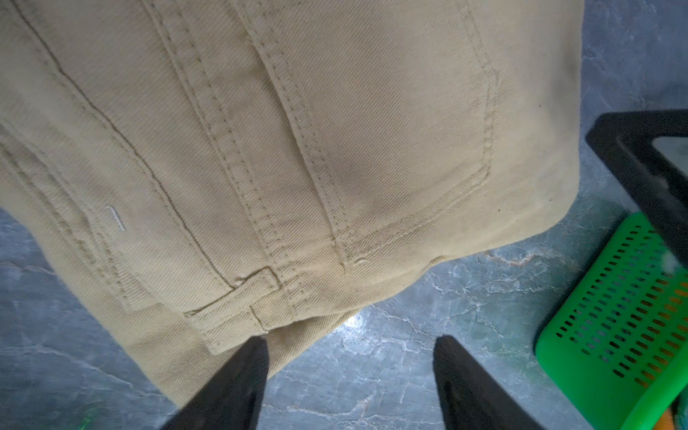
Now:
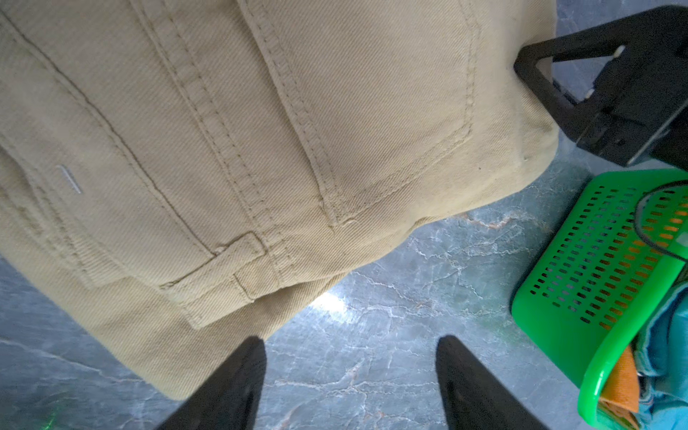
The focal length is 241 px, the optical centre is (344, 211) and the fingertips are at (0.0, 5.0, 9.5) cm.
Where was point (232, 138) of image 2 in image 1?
[255, 183]
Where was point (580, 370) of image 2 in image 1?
[613, 427]
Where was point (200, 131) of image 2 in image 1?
[227, 177]
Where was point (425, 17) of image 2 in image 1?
[442, 67]
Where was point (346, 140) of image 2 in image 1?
[359, 184]
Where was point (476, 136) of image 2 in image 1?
[496, 178]
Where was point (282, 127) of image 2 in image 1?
[300, 173]
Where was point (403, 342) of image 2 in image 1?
[417, 377]
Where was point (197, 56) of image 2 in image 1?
[229, 114]
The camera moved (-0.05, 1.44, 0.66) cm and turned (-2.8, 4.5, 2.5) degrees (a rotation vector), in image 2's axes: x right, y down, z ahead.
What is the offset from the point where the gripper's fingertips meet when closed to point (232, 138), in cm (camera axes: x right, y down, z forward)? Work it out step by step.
In image 1: (255, 183)
Lens distortion: small
With the camera's turn undone = (255, 183) rotated by (2.8, -4.5, -2.5) degrees = (231, 174)
Disparity in y = 174 - 138 = 36 px
Pixels from centre = 174 - 211 = -37 px
Depth = (focal length * move down - pixels from centre * move ahead) / disparity = (241 * 1.44 - (-37) * 0.66) / 36 = (347.04 - (-24.42)) / 36 = 371.46 / 36 = 10.3 cm
Right of the camera ≈ -4.8 cm
Down from the camera ≈ -2.9 cm
Offset = (right, down, depth) - fingertips = (-4.8, -2.9, 10.3) - (0.0, 5.0, 9.5) = (-4.8, -7.9, 0.8) cm
Would closing now pinch that exact spot? no
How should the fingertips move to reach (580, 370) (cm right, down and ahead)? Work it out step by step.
In image 1: (613, 427)
Lens distortion: small, but non-square pixels can throw off triangulation
Estimated depth ≈ 21.0 cm
Right of the camera ≈ 20.7 cm
Down from the camera ≈ 13.0 cm
Offset = (right, down, depth) - fingertips = (20.7, 13.0, 21.0) - (0.0, 5.0, 9.5) = (20.7, 8.0, 11.5) cm
Would closing now pinch that exact spot? no
